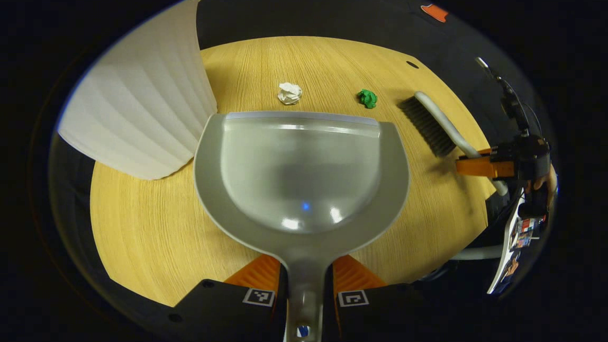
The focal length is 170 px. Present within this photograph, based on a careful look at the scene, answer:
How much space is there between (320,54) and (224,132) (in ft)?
0.98

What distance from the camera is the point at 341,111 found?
0.705 ft

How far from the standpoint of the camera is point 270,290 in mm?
63

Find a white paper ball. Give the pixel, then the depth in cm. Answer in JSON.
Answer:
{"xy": [289, 92], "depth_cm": 18.3}

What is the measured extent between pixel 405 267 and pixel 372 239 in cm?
11.7

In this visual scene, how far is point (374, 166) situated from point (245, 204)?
12.7cm

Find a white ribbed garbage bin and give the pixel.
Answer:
(145, 117)

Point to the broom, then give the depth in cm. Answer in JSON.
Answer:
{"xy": [433, 126], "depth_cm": 21.1}

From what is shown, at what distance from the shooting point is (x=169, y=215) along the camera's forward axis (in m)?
0.14

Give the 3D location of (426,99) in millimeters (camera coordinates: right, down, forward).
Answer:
(205, -140, 201)

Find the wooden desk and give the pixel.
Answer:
(151, 234)

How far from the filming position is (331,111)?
0.696 feet

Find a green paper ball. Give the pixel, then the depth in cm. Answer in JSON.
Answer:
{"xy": [368, 98], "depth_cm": 21.5}

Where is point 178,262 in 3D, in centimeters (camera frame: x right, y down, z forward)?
(-14.0, 11.2, 11.8)

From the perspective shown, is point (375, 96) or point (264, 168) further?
point (375, 96)

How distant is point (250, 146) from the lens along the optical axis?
0.497 ft

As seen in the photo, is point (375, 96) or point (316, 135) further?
point (375, 96)

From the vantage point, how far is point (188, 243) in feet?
0.42

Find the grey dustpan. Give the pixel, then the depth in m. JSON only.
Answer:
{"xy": [301, 168], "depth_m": 0.150}

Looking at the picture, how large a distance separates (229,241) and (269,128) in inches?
5.15

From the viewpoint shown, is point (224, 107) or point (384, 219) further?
point (224, 107)

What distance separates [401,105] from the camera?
24.6 centimetres

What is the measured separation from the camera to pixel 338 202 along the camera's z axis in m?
0.14
